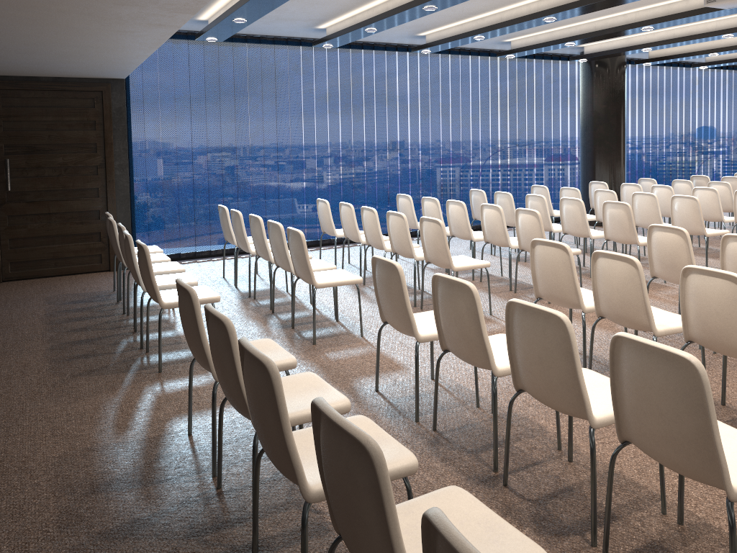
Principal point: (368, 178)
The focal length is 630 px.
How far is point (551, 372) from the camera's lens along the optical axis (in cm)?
251

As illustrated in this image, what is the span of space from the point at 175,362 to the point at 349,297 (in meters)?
2.20

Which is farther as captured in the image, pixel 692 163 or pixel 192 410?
pixel 692 163

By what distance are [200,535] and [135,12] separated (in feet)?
10.3

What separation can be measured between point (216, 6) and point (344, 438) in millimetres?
6396

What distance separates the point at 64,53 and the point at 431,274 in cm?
455

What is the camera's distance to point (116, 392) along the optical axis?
405 cm

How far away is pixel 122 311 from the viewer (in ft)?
20.0

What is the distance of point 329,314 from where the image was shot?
5822mm

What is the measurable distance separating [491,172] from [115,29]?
24.7ft

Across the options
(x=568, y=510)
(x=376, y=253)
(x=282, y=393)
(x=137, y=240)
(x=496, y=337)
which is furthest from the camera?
(x=376, y=253)

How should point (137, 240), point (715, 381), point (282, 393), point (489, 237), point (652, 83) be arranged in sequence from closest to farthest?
1. point (282, 393)
2. point (715, 381)
3. point (137, 240)
4. point (489, 237)
5. point (652, 83)

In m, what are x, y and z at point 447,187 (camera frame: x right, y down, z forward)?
(1.33, 0.14, 10.66)

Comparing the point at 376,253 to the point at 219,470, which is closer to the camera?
the point at 219,470

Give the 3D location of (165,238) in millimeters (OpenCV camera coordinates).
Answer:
(-2757, 809, 8553)

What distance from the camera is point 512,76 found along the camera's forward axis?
36.7ft

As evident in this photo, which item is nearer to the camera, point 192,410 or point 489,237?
point 192,410

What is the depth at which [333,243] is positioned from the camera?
9849 mm

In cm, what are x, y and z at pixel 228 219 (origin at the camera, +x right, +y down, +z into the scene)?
(-158, 45, 711)

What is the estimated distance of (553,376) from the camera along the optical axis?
8.23ft

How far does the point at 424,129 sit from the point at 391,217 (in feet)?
14.5

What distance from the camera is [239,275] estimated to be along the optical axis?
7.67 meters

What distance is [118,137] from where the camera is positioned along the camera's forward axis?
26.4 feet
